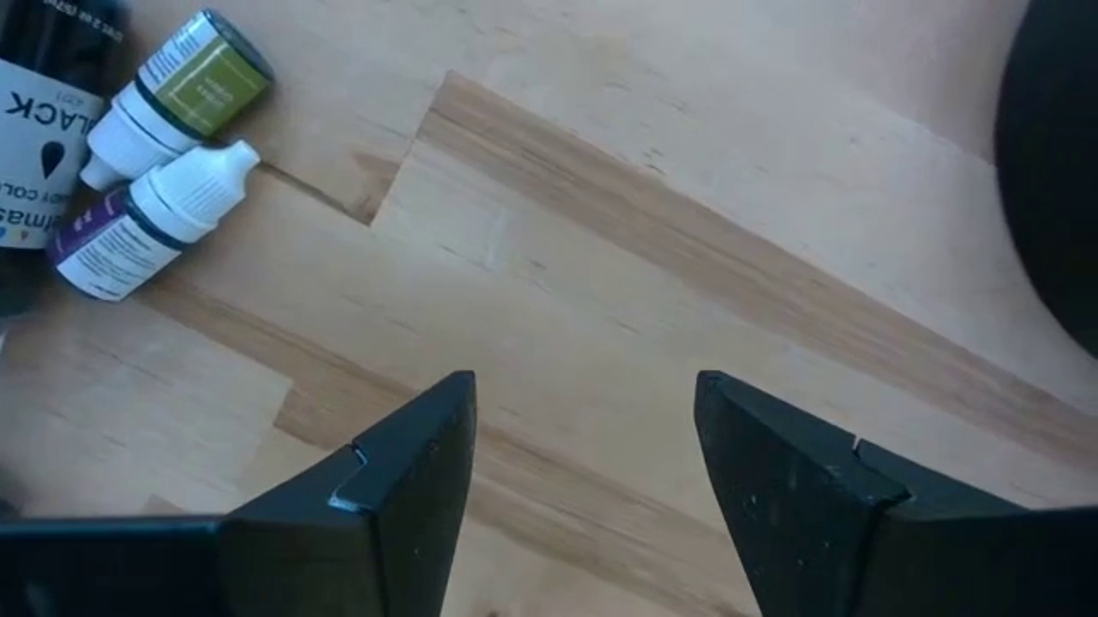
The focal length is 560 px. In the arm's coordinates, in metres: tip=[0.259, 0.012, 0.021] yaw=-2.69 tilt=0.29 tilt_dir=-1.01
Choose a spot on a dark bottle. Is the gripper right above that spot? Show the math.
Dark bottle: at (59, 35)
Going straight down, the gripper lands at: (592, 371)
Error right in the image ≈ -0.110 m
Error up in the image ≈ 0.072 m
Image right, in the arm's axes = (cos(yaw), sin(yaw)) = (cos(-2.69), sin(-2.69)) = (-0.900, -0.436)
Image up, in the arm's axes = (-sin(yaw), cos(yaw)) = (0.436, -0.900)
Move = error right * image right + error up * image up = -0.110 * (-0.900, -0.436) + 0.072 * (0.436, -0.900) = (0.130, -0.017) m
Target = tip + move = (0.259, 0.012) + (0.130, -0.017) = (0.389, -0.005) m
Distance to move = sqrt(0.130^2 + (-0.017)^2) = 0.131 m
Lined up (within 0.02 m)? 0.131 >= 0.02, so no
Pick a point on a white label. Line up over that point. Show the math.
White label: at (52, 112)
Going straight down, the gripper lands at: (592, 371)
Error right in the image ≈ -0.113 m
Error up in the image ≈ 0.057 m
Image right, in the arm's axes = (cos(yaw), sin(yaw)) = (cos(-2.69), sin(-2.69)) = (-0.900, -0.436)
Image up, in the arm's axes = (-sin(yaw), cos(yaw)) = (0.436, -0.900)
Move = error right * image right + error up * image up = -0.113 * (-0.900, -0.436) + 0.057 * (0.436, -0.900) = (0.127, -0.002) m
Target = tip + move = (0.259, 0.012) + (0.127, -0.002) = (0.386, 0.010) m
Distance to move = sqrt(0.127^2 + (-0.002)^2) = 0.127 m
Lined up before the move (within 0.02 m)? 0.127 >= 0.02, so no
